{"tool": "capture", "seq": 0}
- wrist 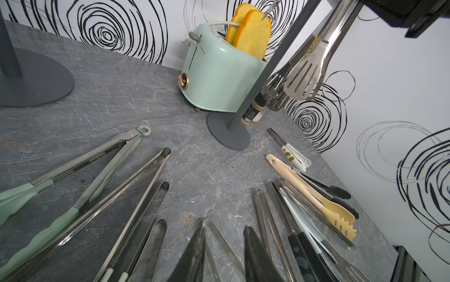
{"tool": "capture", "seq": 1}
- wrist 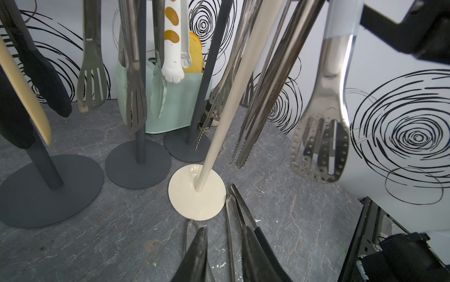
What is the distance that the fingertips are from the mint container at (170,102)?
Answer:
About 14.6 inches.
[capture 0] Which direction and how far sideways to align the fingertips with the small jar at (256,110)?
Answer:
Looks like 3.9 inches right.
